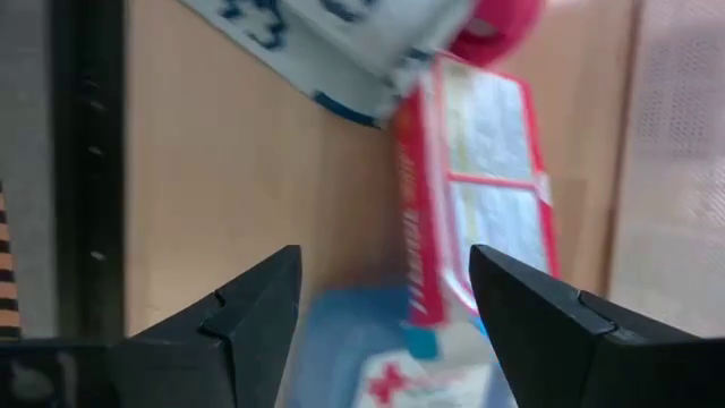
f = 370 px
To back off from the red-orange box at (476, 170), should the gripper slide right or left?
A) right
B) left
B
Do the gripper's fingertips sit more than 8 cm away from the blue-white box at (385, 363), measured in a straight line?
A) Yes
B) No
B
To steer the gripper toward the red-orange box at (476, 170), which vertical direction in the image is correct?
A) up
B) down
A
